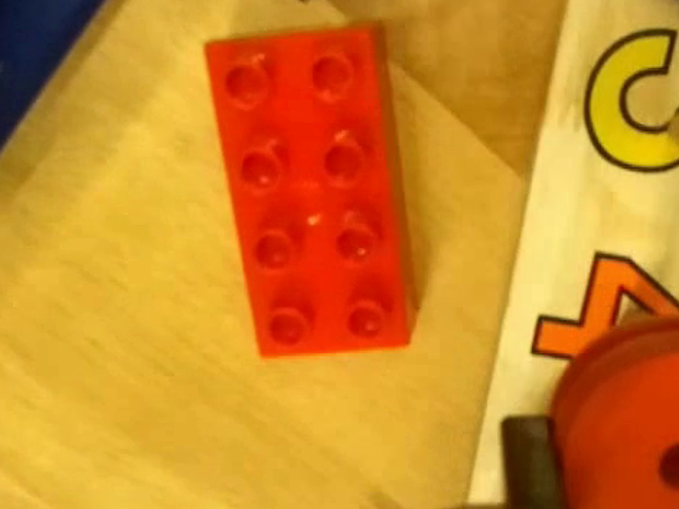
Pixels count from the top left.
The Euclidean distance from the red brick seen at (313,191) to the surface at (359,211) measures 1.0 centimetres.
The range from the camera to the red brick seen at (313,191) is 20.7 centimetres.
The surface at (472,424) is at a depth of 23.8 centimetres.
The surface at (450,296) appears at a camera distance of 23.0 centimetres.
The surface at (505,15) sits 21.2 centimetres from the camera.
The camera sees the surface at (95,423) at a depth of 25.3 centimetres.
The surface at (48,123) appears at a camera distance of 23.4 centimetres.
